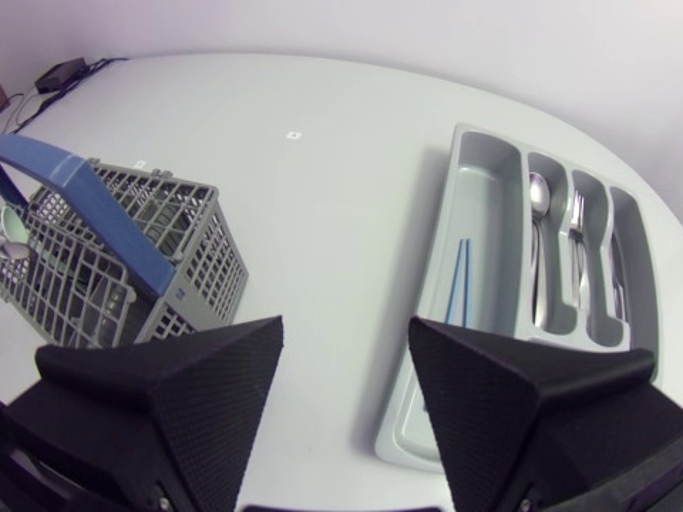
Question: Can you see whether the blue stick at 454,282 or the spot at 384,111 is farther from the camera?
Answer: the spot at 384,111

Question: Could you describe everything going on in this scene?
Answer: A pale table holds a grey cutlery tray on the right, with metal utensils in its narrow slots and a pair of blue sticks that look like chopsticks in a wider section. On the left is a grey plastic lattice basket with a blue handle, and some dark cables lie in the far corner. Two dark gripper fingers reach in from the bottom of the view.

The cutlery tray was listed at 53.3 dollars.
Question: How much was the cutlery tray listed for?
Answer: 53.3 dollars

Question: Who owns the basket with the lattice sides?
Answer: The photo doesn't show who owns it.

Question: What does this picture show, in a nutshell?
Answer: It shows a robot gripper's view of a light table with a cutlery tray on one side and a plastic utensil basket on the other.

Question: Check if the spot at 221,319 is closer to camera than the spot at 463,147. Answer yes or no.
Answer: yes

